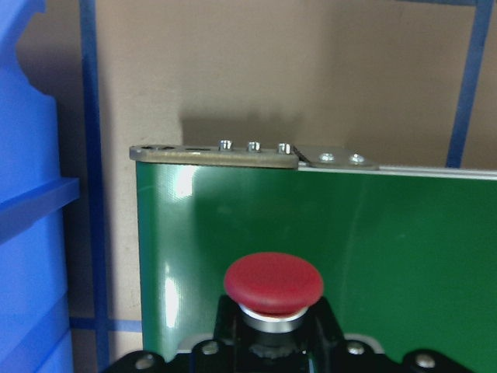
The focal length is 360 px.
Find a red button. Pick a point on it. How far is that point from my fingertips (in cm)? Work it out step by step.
Where the fingertips would meet: at (278, 317), depth ≈ 16.0 cm
Red button: at (272, 283), depth ≈ 14.1 cm
Ahead = object depth - fingertip depth = 14.1 - 16.0 = -1.9 cm
Right of the fingertips ≈ -0.4 cm
Down from the fingertips ≈ -2.0 cm
Straight-line distance = √(ahead² + right² + down²) = √((-1.9)² + (-0.4)² + (-2.0)²) = 2.8 cm
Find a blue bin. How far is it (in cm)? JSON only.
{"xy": [35, 336], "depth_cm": 22.1}
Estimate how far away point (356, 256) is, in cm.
18.5
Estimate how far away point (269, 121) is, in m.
0.235
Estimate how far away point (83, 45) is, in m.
0.225
